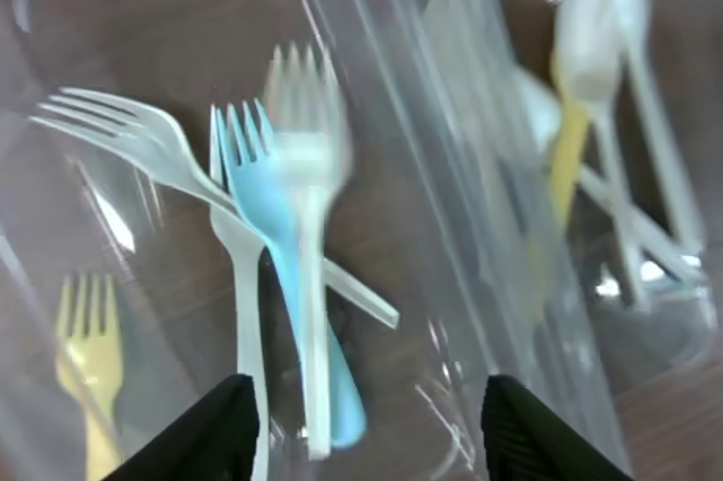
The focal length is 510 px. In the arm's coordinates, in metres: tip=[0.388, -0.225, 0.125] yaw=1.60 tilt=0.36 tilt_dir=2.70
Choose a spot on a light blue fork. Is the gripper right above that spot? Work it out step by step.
Light blue fork: pixel (283, 241)
Spot straight below the gripper: (321, 255)
Offset right in the picture ≈ -0.017 m
Offset up in the picture ≈ 0.007 m
Picture right, in the arm's axes = (cos(yaw), sin(yaw)) = (cos(1.60), sin(1.60)) = (-0.029, 1.000)
Picture up, in the arm's axes = (-sin(yaw), cos(yaw)) = (-1.000, -0.029)
Move = offset right × picture right + offset up × picture up = -0.017 × (-0.029, 1.000) + 0.007 × (-1.000, -0.029) = (-0.007, -0.017) m
Target = tip + move = (0.388, -0.225) + (-0.007, -0.017) = (0.381, -0.242) m
Distance to move = √((-0.007)² + (-0.017)²) = 0.018 m
Lined up (within 0.02 m)? 0.018 < 0.02, so yes
